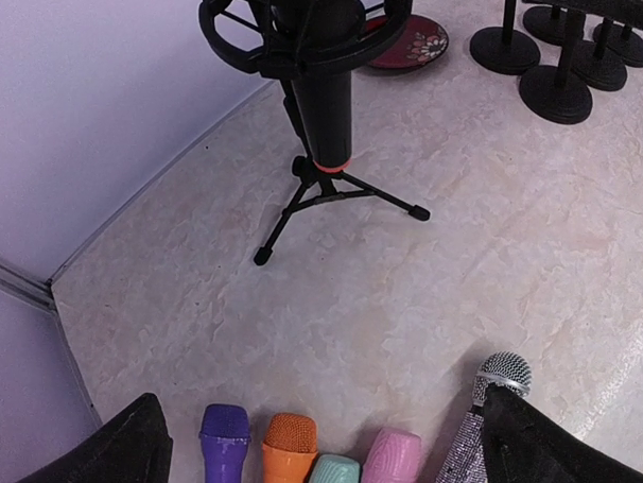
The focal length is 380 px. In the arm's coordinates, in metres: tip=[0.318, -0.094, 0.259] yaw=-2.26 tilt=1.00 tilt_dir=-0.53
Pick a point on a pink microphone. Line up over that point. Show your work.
Pink microphone: pixel (395, 456)
Where the gripper would land: (388, 420)
Gap right in the image ≈ 0.008 m
Gap up in the image ≈ -0.031 m
Image right, in the arm's axes = (cos(yaw), sin(yaw)) = (cos(-2.26), sin(-2.26)) = (-0.636, -0.772)
Image up, in the arm's axes = (-sin(yaw), cos(yaw)) = (0.772, -0.636)
Move = gap right · image right + gap up · image up = 0.008 · (-0.636, -0.772) + (-0.031) · (0.772, -0.636) = (-0.029, 0.014) m
Target = tip + move = (0.318, -0.094) + (-0.029, 0.014) = (0.289, -0.080) m
Length of the move = √((-0.029)² + 0.014²) = 0.032 m
Lined up before the move (within 0.02 m)? 0.032 ≥ 0.02, so no
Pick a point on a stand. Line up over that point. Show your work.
Stand: pixel (366, 191)
Where the gripper would land: (388, 420)
Gap right in the image ≈ -0.001 m
Gap up in the image ≈ 0.228 m
Image right, in the arm's axes = (cos(yaw), sin(yaw)) = (cos(-2.26), sin(-2.26)) = (-0.636, -0.772)
Image up, in the arm's axes = (-sin(yaw), cos(yaw)) = (0.772, -0.636)
Move = gap right · image right + gap up · image up = -0.001 · (-0.636, -0.772) + 0.228 · (0.772, -0.636) = (0.177, -0.144) m
Target = tip + move = (0.318, -0.094) + (0.177, -0.144) = (0.495, -0.238) m
Length of the move = √(0.177² + (-0.144)²) = 0.228 m
Lined up before the move (within 0.02 m)? 0.228 ≥ 0.02, so no
